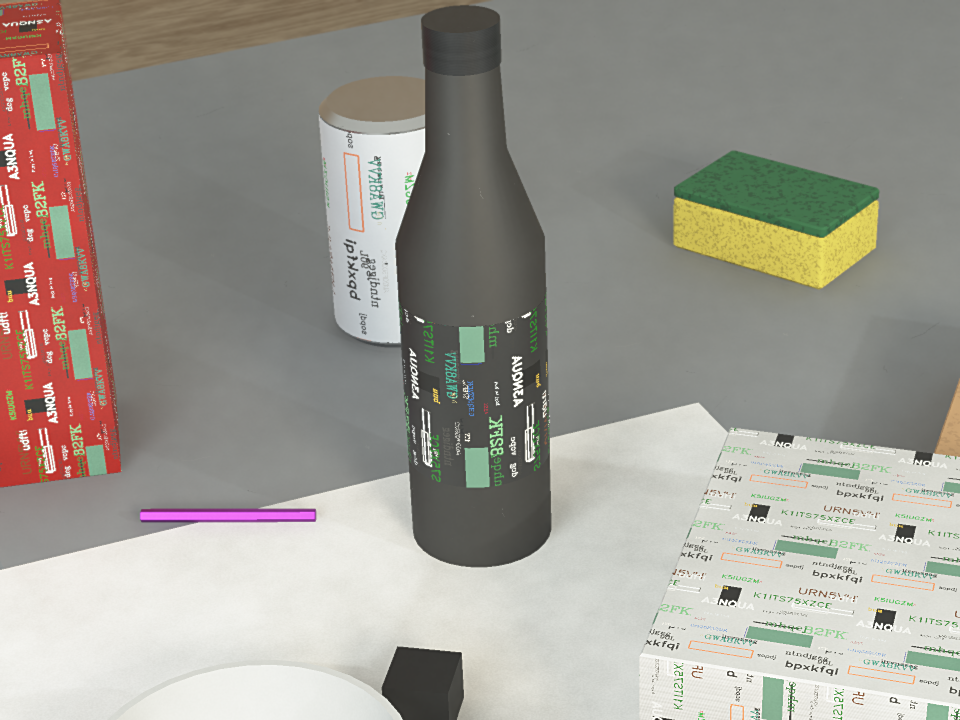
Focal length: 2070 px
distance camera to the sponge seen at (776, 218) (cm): 107.1
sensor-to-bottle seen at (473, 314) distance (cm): 81.0
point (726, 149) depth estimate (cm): 123.5
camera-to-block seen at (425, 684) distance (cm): 76.8
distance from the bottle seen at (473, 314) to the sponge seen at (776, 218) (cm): 30.9
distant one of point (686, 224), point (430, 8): point (430, 8)
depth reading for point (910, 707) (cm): 69.3
